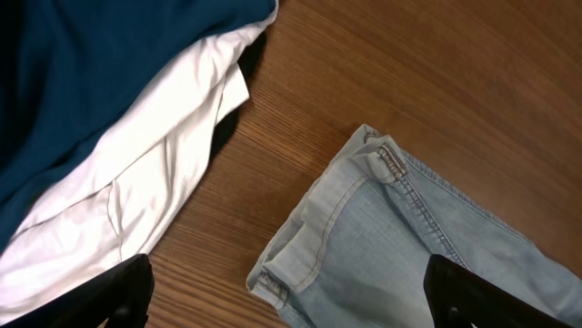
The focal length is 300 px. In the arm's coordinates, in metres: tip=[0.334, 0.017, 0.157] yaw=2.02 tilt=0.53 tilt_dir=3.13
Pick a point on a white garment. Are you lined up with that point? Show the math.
White garment: at (97, 220)
Spot straight below the gripper: (241, 206)
Error right in the picture ≈ -0.103 m
Error up in the picture ≈ -0.004 m
Picture right, in the arm's axes = (cos(yaw), sin(yaw)) = (cos(2.02), sin(2.02)) = (-0.434, 0.901)
Picture up, in the arm's axes = (-sin(yaw), cos(yaw)) = (-0.901, -0.434)
Move = error right × picture right + error up × picture up = -0.103 × (-0.434, 0.901) + (-0.004) × (-0.901, -0.434) = (0.048, -0.091) m
Target = tip + move = (0.334, 0.017) + (0.048, -0.091) = (0.382, -0.074) m
Distance to move = √(0.048² + (-0.091)²) = 0.103 m
Lined up (within 0.02 m)? 0.103 ≥ 0.02, so no
